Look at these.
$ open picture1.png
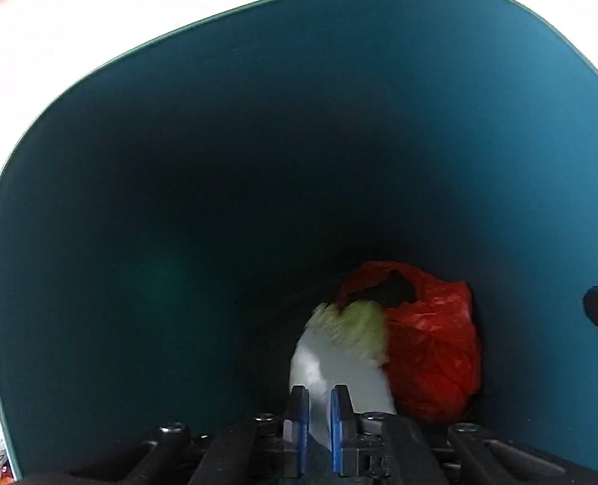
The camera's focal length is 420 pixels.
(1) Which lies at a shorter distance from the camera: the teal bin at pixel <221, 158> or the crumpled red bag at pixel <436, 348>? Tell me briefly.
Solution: The teal bin is closer to the camera.
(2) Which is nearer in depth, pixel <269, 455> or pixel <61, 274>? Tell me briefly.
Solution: Pixel <269, 455> is closer to the camera.
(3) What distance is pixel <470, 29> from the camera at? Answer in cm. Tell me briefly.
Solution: Approximately 14.6 centimeters.
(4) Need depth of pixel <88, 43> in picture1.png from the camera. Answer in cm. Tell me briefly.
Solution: It's 56.5 centimeters away.
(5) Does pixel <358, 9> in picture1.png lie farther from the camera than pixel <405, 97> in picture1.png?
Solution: no
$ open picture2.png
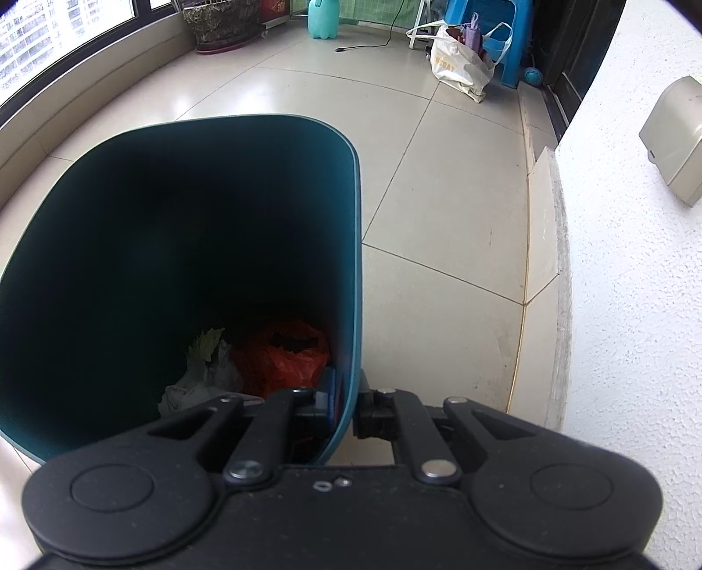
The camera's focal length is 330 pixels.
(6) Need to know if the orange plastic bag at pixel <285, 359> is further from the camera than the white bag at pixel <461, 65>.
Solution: no
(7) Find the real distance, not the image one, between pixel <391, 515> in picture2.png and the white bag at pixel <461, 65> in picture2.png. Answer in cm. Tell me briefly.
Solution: It's about 102.9 centimeters.
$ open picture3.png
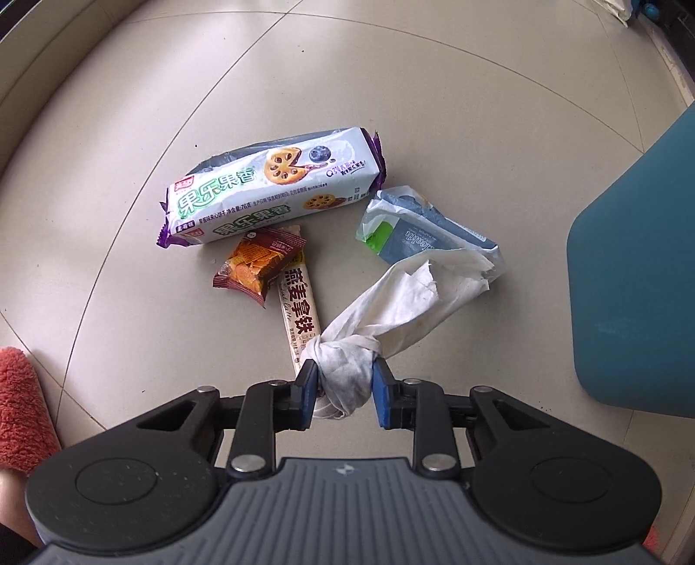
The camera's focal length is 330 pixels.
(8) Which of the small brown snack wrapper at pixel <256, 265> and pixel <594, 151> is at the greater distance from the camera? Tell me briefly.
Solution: Pixel <594, 151> is farther.
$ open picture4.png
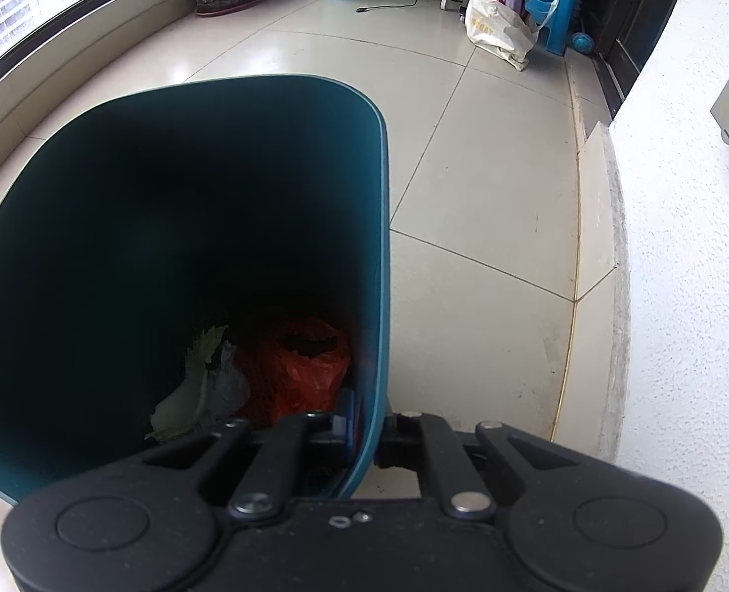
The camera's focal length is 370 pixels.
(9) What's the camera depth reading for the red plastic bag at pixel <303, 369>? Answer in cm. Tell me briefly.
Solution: Close to 28.5 centimeters.
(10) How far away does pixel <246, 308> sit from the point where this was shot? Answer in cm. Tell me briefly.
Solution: Roughly 32.4 centimeters from the viewpoint.
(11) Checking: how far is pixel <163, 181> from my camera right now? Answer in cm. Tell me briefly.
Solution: 20.9 centimeters from the camera.
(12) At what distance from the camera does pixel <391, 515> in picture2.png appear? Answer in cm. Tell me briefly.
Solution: The depth is 4.6 centimeters.
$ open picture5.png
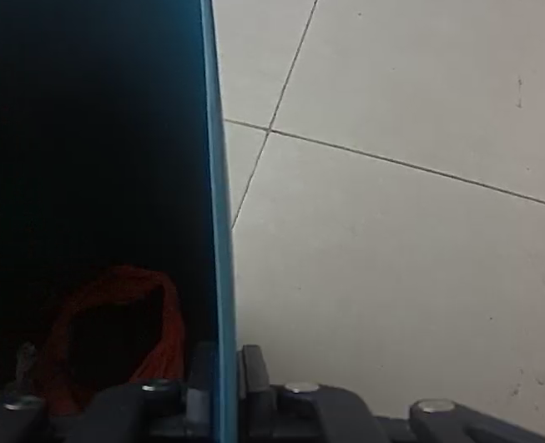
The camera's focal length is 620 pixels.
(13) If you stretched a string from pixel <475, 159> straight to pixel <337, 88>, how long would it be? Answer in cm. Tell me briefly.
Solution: My estimate is 12.8 centimeters.
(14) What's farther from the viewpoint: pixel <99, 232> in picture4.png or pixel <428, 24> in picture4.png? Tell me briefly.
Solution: Pixel <428, 24> in picture4.png.
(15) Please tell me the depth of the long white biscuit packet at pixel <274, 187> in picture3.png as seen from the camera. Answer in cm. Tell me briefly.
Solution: The camera is 21.8 centimeters from the long white biscuit packet at pixel <274, 187> in picture3.png.
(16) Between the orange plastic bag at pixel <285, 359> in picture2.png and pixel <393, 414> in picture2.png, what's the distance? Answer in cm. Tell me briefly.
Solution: About 23.4 centimeters, straight-line.
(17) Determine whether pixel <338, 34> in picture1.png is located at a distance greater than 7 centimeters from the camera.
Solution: yes
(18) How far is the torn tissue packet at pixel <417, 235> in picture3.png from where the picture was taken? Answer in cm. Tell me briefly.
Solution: Looks like 22.7 centimeters.
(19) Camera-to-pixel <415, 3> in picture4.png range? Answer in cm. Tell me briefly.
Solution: About 95.1 centimeters from the camera.
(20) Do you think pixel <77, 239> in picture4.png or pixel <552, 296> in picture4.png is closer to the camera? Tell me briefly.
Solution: Closer: pixel <77, 239> in picture4.png
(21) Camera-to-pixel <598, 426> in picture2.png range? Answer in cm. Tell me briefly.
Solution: Approximately 22.7 centimeters.
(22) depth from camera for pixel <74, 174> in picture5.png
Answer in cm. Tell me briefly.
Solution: It's roughly 26.9 centimeters from the lens.
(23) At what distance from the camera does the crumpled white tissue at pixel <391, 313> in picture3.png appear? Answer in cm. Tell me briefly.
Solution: Somewhere near 15.8 centimeters.
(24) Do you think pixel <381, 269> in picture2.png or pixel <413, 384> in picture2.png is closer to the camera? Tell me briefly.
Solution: Pixel <413, 384> in picture2.png.
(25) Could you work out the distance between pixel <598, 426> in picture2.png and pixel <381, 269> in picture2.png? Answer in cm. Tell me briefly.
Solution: Around 35.6 centimeters, point to point.
